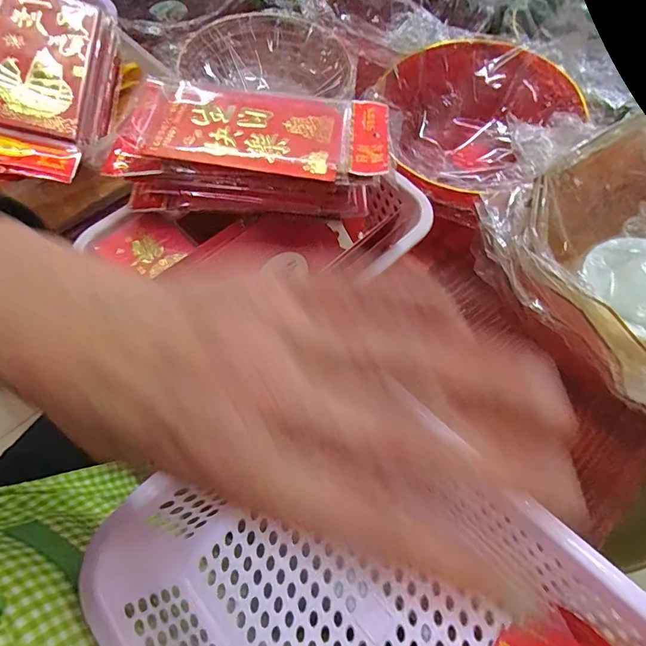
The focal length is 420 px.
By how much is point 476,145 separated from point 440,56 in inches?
4.62

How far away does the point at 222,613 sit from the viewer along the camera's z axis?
1.063ft

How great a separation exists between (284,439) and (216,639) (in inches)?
11.85

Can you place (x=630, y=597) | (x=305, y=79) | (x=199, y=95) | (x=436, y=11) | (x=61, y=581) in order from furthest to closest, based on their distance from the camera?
(x=436, y=11)
(x=305, y=79)
(x=199, y=95)
(x=61, y=581)
(x=630, y=597)

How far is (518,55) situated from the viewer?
50.4cm

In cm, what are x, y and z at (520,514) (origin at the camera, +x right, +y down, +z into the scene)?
(12.6, 12.3, 26.8)

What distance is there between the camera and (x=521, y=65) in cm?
50.8

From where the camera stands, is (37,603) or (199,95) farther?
(199,95)

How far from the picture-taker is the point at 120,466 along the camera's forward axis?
1.483 feet

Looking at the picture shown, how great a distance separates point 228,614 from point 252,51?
67.1 centimetres

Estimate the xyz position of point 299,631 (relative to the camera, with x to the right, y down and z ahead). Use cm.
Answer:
(-1.8, 23.3, 31.7)

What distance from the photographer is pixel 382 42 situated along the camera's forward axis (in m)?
0.52

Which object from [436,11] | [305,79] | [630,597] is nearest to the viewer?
[630,597]

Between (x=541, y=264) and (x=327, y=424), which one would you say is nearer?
(x=327, y=424)

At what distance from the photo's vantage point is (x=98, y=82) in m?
0.46

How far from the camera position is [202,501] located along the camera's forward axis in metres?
0.33

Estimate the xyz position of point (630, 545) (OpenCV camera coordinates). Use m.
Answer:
(0.357, 0.258, 0.487)

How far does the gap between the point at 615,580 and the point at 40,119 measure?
1.936 feet

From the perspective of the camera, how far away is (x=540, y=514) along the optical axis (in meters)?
0.26

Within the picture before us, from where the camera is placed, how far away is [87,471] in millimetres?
429

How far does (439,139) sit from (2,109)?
474 millimetres

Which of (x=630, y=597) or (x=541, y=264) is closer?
(x=630, y=597)

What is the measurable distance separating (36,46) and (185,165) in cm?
24.0
